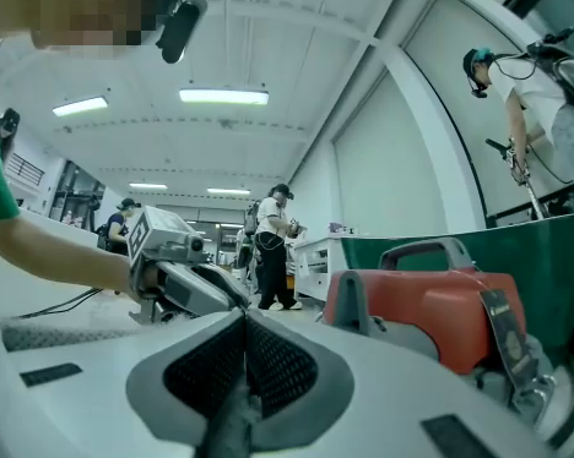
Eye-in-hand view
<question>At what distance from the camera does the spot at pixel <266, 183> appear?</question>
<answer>About 185in.</answer>
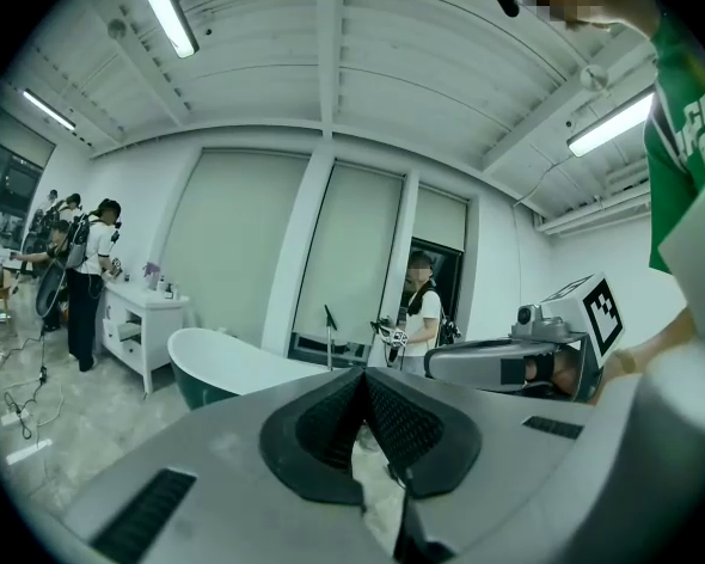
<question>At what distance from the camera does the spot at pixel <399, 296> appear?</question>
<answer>About 63in.</answer>
